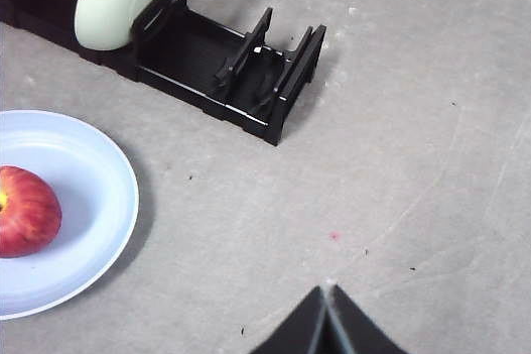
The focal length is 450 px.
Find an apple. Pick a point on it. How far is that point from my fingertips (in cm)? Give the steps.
Where the fingertips would meet: pixel (328, 297), depth: about 13.4 cm
Apple: pixel (27, 212), depth: about 35.6 cm
Ahead = object depth - fingertip depth = 35.6 - 13.4 = 22.2 cm
Right of the fingertips: about -23.5 cm
Down from the fingertips: about -2.4 cm
Total distance = sqrt(ahead^2 + right^2 + down^2) = sqrt(22.2^2 + (-23.5)^2 + (-2.4)^2) = 32.4 cm
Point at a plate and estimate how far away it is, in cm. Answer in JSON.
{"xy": [90, 192], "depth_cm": 43.7}
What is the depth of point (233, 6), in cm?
58.9
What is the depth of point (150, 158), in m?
0.470
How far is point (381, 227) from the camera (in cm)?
49.9
